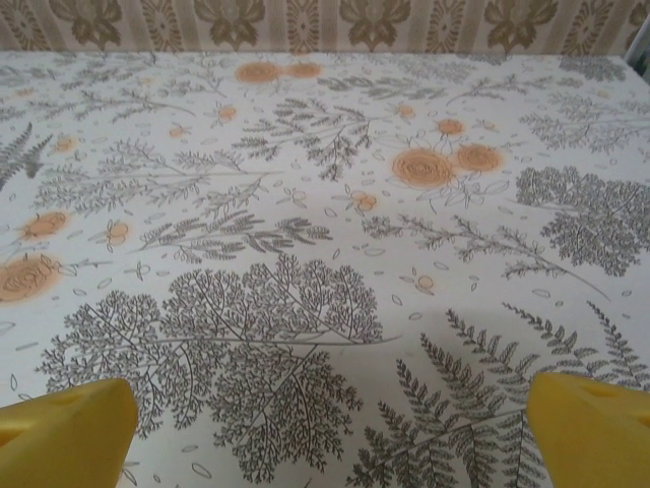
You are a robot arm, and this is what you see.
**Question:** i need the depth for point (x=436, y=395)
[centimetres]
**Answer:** About 16.8 cm

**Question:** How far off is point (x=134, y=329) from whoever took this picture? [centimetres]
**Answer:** About 18.7 cm

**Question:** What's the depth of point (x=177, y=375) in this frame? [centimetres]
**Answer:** About 17.4 cm

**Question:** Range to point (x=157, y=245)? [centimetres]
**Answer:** About 22.1 cm

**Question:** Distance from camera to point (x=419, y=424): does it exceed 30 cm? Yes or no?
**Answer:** No

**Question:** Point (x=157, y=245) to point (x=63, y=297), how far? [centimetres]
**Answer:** About 5.2 cm

